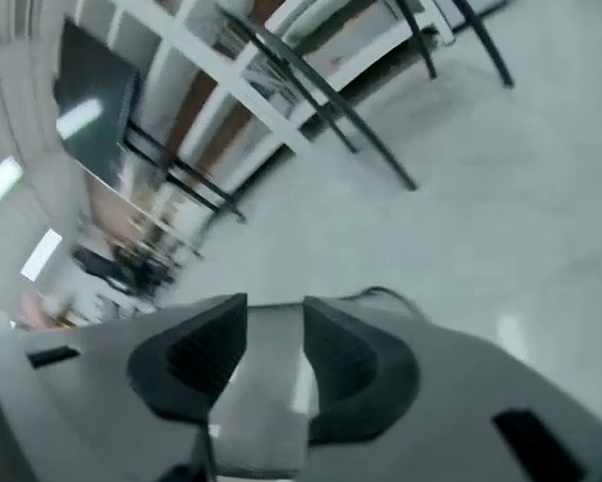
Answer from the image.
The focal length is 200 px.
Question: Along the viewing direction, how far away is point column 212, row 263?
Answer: The camera is 127.9 centimetres from point column 212, row 263.

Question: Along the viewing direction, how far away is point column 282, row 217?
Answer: The camera is 86.6 centimetres from point column 282, row 217.

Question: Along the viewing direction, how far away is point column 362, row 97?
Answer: The camera is 89.1 centimetres from point column 362, row 97.

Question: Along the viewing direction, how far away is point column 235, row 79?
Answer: The camera is 76.0 centimetres from point column 235, row 79.

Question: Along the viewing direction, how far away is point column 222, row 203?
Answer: The camera is 156.6 centimetres from point column 222, row 203.

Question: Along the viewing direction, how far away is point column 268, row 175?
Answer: The camera is 134.5 centimetres from point column 268, row 175.

